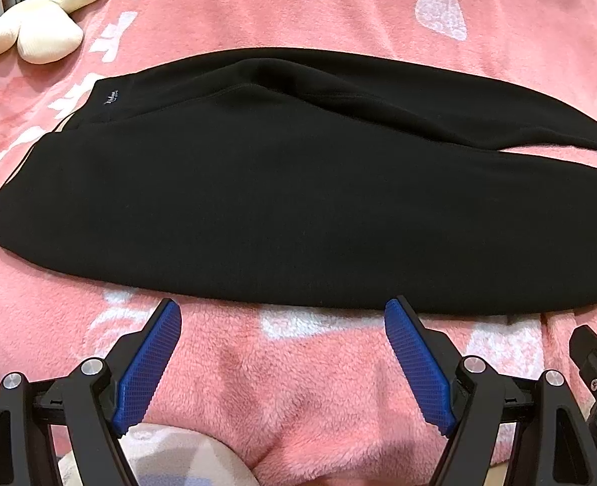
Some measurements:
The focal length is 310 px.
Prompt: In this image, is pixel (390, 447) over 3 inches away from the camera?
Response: yep

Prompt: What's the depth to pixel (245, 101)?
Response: approx. 10.0 inches

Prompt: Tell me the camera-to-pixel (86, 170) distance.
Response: approx. 8.1 inches

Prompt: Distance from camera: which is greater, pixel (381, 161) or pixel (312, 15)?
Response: pixel (312, 15)

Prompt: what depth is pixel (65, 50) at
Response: approx. 15.4 inches

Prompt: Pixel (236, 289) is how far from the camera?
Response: approx. 5.9 inches

